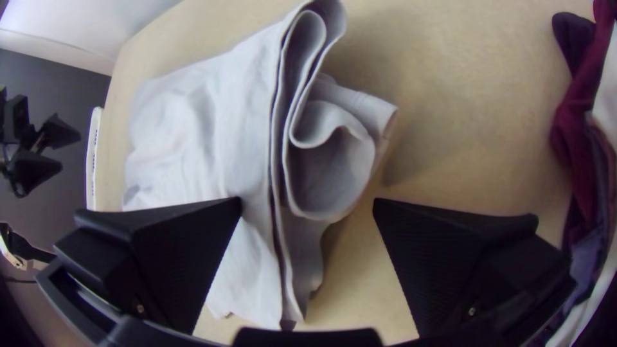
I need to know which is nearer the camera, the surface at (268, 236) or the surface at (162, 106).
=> The surface at (268, 236).
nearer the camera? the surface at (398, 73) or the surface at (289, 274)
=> The surface at (289, 274).
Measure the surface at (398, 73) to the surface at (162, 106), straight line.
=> 7.2 inches.
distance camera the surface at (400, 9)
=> 5.0 inches.
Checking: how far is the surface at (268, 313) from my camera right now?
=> 4.0 inches.
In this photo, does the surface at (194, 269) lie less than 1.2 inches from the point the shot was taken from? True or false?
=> False.
